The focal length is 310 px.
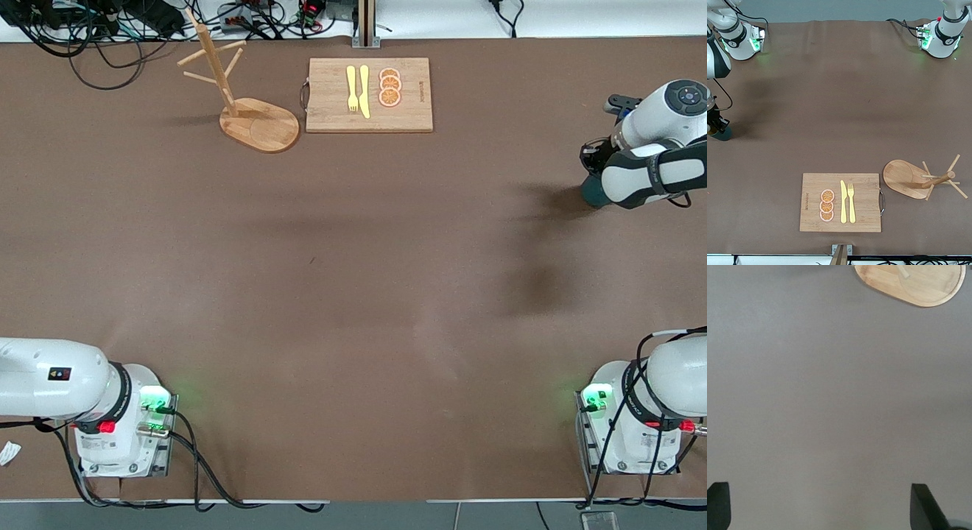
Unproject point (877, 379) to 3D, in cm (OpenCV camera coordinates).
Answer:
(7.8, -3.8, 63.0)

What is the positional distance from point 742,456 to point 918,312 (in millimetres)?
478

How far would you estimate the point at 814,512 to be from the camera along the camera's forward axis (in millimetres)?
699

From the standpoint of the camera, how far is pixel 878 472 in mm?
673

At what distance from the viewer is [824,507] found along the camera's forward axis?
69.6 cm

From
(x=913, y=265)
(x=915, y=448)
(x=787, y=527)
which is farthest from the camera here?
(x=787, y=527)

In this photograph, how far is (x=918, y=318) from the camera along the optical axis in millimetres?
602

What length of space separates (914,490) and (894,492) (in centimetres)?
57.2

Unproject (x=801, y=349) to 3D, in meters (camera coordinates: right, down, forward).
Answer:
(-0.077, -0.099, 0.623)

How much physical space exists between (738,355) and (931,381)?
15.78 inches

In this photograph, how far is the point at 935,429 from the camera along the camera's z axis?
64.8 cm

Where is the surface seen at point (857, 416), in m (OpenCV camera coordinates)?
(0.038, 0.039, 0.648)

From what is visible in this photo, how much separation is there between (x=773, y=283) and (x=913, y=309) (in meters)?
0.28

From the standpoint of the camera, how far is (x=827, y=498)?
691 millimetres

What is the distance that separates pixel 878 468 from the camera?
0.67 metres

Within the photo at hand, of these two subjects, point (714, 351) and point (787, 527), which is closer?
point (714, 351)

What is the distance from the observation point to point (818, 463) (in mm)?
674

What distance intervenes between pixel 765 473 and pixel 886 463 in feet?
0.88

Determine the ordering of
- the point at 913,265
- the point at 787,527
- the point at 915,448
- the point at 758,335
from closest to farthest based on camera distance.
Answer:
the point at 913,265
the point at 758,335
the point at 915,448
the point at 787,527

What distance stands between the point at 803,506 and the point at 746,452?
0.581 ft

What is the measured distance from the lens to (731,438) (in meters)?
0.67

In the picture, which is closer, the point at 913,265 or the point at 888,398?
the point at 913,265

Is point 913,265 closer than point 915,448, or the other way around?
point 913,265
